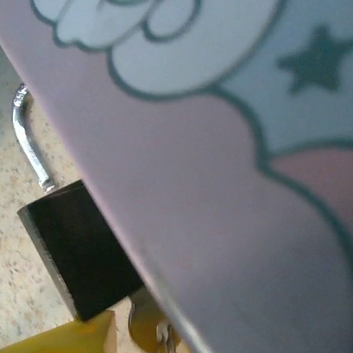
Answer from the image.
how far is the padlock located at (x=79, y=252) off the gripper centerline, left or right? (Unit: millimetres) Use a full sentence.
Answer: Compared with the fingertips, the padlock located at (x=79, y=252) sits off to the side by 16 millimetres to the left.
